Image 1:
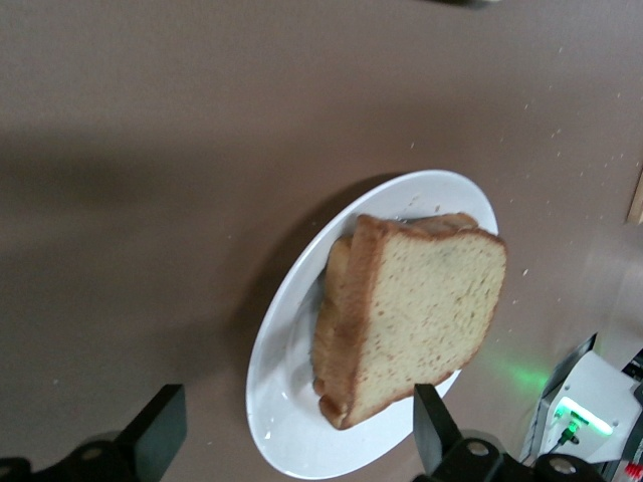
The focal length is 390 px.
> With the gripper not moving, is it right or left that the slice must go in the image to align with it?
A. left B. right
A.
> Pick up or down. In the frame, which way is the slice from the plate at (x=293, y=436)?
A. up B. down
A.
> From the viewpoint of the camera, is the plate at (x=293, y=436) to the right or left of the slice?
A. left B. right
A.
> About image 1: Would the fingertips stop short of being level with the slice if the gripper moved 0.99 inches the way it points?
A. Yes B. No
A.
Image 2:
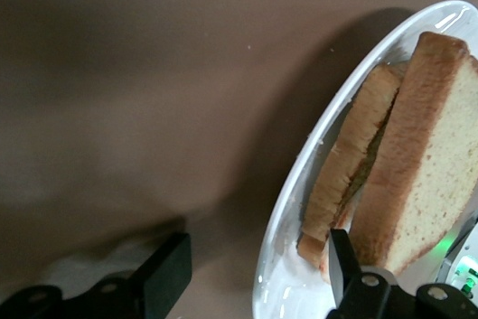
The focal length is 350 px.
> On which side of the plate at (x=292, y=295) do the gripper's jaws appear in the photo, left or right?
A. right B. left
B.
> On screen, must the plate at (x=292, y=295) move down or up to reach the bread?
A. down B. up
B.
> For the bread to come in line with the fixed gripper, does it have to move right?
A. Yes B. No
B.
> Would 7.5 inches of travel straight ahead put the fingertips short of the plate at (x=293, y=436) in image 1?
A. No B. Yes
A.
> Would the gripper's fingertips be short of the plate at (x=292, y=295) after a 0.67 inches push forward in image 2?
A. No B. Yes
B.
